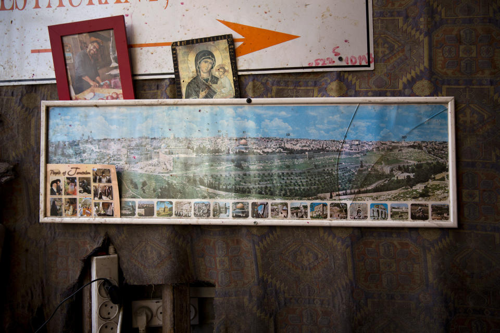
Q: Estimate the small photo collage card's real width, not how big it looks in the image. In millimeters, please. Digits only.
A: 158
Q: Estimate the small framed portrait photo near (92, 60)'s real width, not how big it looks in the image. In millimeters, please. Digits only.
A: 178
Q: Camera distance of the small photo collage card in millimeters? Digits only.
A: 721
Q: Determine the length of the large panoramic framed photo near (262, 159). In millimeters, please. Digits only.
A: 876
